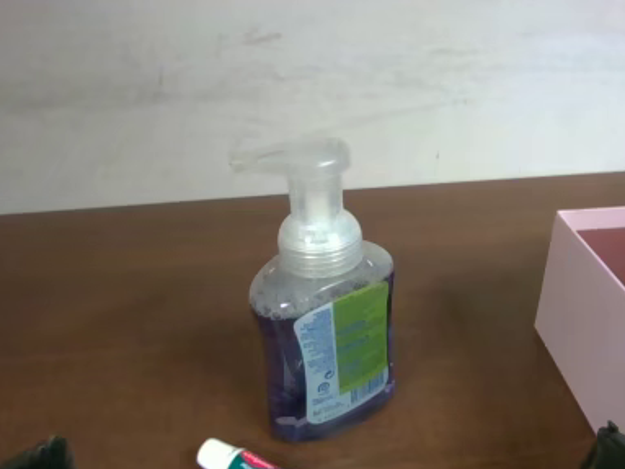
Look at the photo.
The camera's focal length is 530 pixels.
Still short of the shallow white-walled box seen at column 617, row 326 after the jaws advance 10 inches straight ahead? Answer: no
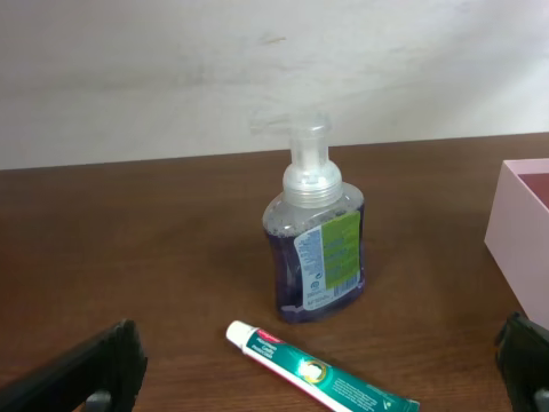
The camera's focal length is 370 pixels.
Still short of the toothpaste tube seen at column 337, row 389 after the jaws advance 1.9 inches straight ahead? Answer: yes
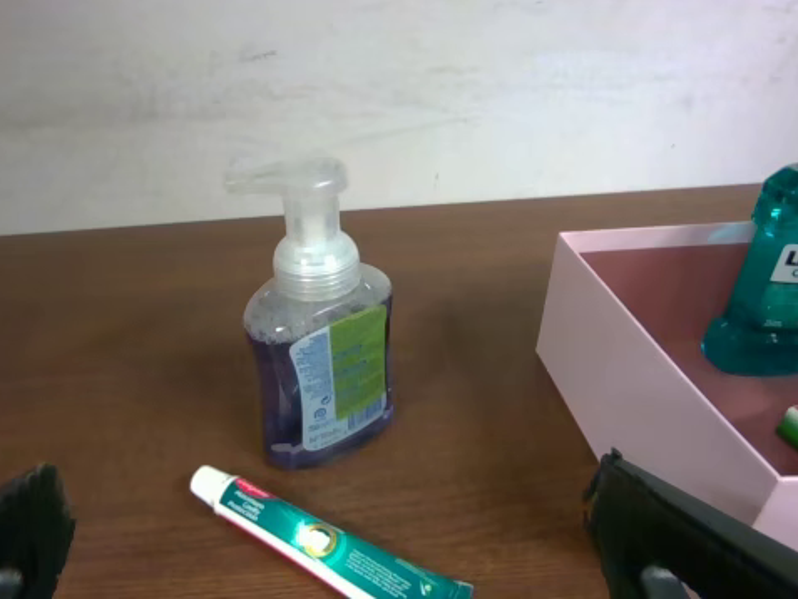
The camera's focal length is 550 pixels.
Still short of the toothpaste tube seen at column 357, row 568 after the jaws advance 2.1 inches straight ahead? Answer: yes
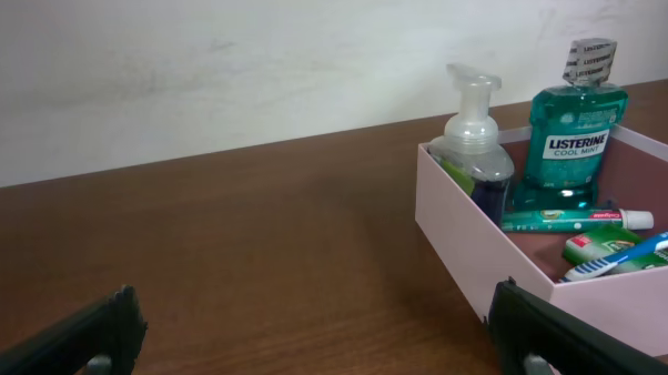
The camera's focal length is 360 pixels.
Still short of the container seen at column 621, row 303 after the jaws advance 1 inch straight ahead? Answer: yes
